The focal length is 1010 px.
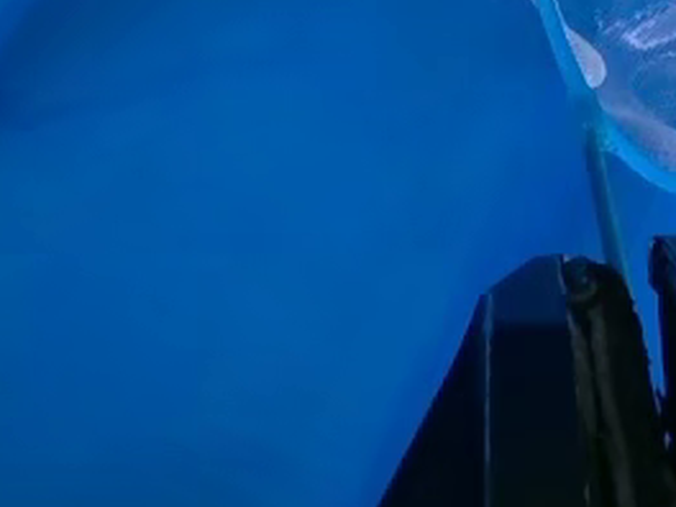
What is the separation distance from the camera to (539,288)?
0.264 feet

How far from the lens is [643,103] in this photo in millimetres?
183

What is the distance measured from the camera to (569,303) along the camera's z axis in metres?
0.079

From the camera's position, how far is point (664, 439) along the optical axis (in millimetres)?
68
